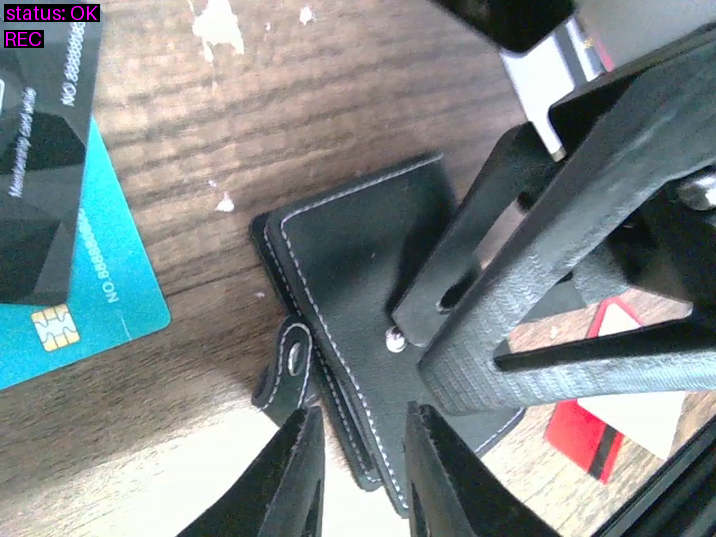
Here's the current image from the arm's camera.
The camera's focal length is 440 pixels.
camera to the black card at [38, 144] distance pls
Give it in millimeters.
116mm
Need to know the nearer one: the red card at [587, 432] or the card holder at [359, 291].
the card holder
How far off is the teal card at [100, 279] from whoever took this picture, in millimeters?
122mm
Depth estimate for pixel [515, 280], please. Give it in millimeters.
87mm
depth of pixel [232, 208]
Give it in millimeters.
140mm
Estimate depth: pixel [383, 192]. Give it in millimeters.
141mm
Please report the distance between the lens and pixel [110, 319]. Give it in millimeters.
122mm
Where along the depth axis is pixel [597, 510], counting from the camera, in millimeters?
215mm
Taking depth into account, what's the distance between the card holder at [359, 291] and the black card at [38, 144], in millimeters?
97mm
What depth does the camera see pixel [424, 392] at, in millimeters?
146mm
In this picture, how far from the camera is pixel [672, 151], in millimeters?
74mm
